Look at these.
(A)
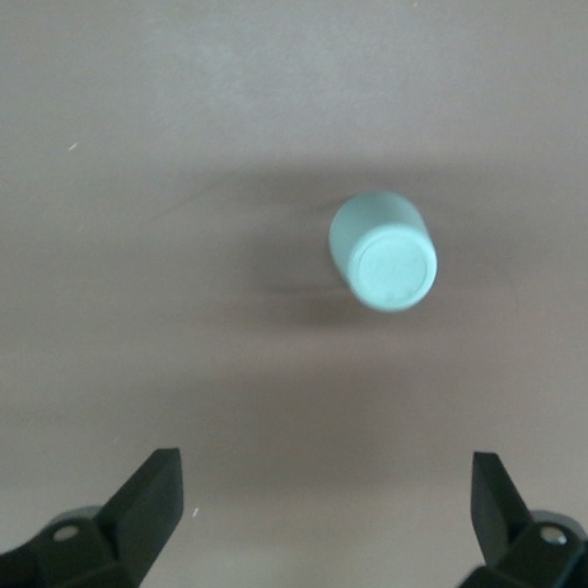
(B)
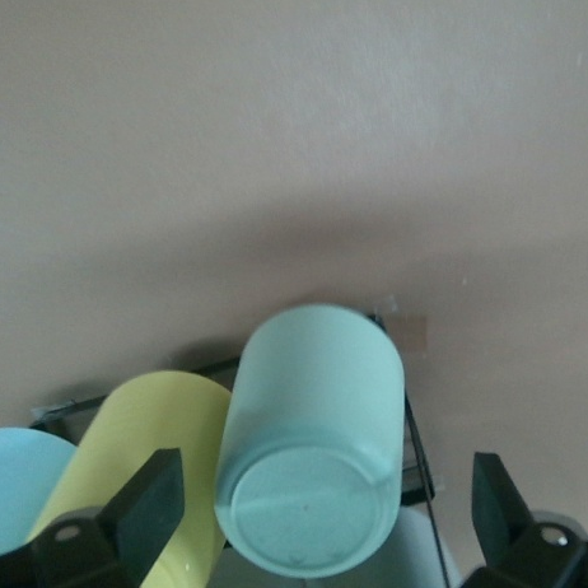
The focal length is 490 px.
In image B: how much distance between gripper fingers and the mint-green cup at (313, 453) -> 0.5 inches
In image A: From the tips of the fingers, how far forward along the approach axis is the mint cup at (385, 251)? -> 5.8 inches
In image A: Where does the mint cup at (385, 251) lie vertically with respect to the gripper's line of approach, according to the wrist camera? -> 2.5 inches up
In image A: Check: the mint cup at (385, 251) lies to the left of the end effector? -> nope
